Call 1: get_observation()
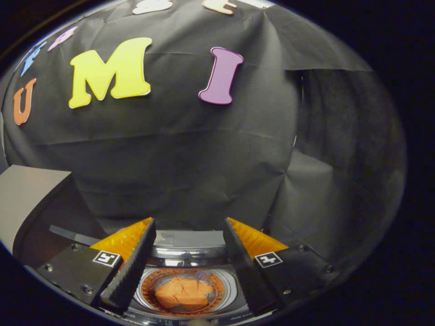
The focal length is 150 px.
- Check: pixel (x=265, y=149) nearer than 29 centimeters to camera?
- no
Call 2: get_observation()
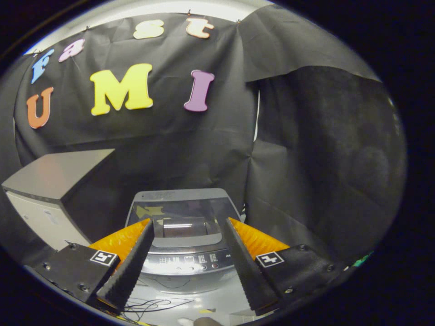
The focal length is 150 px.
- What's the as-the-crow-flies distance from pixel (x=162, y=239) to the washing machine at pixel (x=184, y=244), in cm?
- 6.7 centimeters
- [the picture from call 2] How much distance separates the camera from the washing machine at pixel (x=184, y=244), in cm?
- 33.3 centimeters
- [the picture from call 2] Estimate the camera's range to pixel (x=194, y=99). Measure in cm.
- 74.5 centimeters
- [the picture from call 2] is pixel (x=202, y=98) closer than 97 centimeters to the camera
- yes
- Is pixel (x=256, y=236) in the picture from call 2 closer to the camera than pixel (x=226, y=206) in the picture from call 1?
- yes
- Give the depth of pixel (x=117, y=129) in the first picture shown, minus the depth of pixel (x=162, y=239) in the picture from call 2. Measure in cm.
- 10.9 centimeters
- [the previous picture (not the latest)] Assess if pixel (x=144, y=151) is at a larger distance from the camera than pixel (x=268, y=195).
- no
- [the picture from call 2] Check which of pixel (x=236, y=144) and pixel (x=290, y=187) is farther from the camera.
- pixel (x=236, y=144)
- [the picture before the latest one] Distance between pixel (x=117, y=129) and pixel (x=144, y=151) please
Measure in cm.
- 15.7 centimeters
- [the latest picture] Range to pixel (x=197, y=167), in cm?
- 93.4 centimeters
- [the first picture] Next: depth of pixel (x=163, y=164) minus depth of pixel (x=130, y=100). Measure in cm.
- 17.5 centimeters
